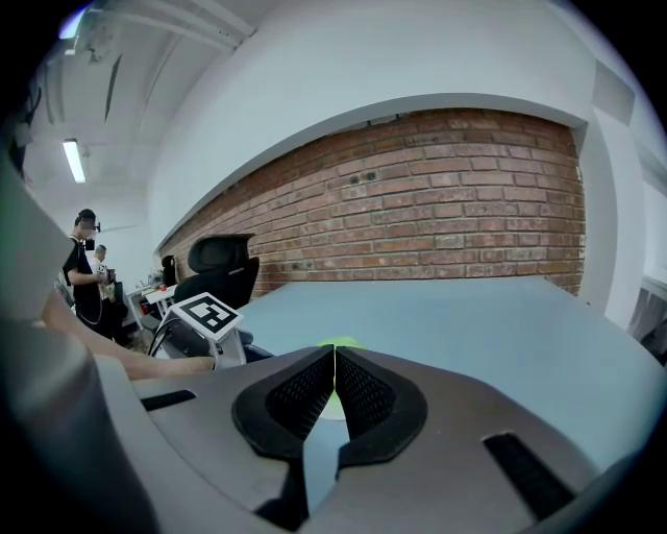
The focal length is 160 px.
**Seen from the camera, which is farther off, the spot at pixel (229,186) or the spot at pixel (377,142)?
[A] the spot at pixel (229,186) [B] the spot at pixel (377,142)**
[A]

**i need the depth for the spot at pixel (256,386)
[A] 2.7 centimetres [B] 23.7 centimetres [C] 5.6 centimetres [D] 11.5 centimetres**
[C]

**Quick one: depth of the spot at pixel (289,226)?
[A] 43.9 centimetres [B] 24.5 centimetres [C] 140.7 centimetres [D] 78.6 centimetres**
[D]

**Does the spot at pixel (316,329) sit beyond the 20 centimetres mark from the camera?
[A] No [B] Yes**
[B]

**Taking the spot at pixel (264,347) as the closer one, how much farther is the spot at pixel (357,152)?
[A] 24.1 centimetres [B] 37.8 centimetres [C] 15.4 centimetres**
[A]

